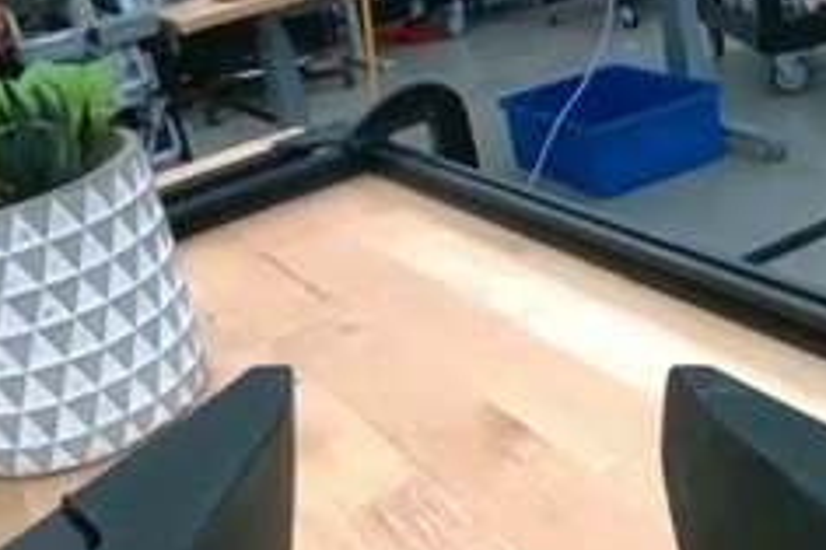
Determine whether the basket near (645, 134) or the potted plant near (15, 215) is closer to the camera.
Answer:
The potted plant.
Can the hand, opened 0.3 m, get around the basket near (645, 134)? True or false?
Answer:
False.
